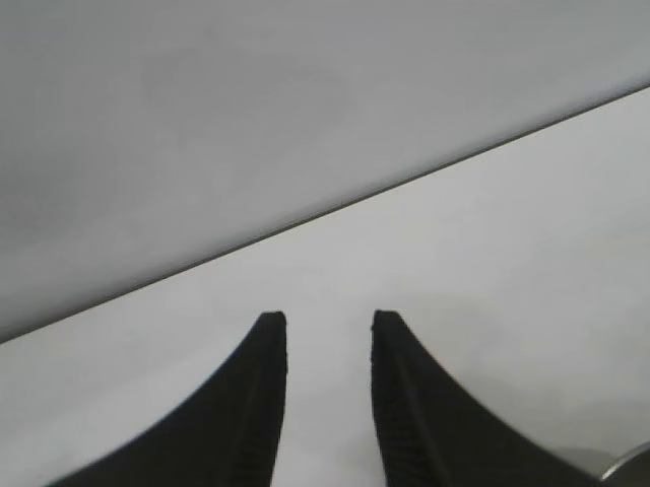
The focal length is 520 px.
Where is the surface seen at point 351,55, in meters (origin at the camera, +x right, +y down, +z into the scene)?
(0.011, -0.097, 0.293)

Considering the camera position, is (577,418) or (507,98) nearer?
(577,418)

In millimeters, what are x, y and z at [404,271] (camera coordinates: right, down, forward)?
(51, 29, 362)

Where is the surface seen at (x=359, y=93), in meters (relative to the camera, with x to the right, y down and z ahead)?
(0.017, -0.083, 0.321)

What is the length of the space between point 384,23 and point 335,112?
2.36 inches

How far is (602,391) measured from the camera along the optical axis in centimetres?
31.6

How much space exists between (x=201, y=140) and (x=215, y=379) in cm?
21.3

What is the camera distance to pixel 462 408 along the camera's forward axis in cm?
8.1

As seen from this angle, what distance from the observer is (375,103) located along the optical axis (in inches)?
13.29

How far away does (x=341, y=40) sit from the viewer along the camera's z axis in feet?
0.919

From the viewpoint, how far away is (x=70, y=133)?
238 mm

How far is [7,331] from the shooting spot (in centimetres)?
31.5

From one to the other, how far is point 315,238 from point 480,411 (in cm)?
28.8

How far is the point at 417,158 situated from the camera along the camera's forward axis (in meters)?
0.415

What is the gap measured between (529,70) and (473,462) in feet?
1.275

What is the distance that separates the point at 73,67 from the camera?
0.216m

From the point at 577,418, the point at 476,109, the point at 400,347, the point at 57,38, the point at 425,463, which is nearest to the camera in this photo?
the point at 425,463

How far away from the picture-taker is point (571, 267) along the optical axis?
1.223 ft

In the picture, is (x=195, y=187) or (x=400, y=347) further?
(x=195, y=187)

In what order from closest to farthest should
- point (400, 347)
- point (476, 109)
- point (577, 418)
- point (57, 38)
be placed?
1. point (400, 347)
2. point (57, 38)
3. point (577, 418)
4. point (476, 109)

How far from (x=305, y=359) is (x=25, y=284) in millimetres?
164

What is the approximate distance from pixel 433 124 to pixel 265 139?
0.142 metres
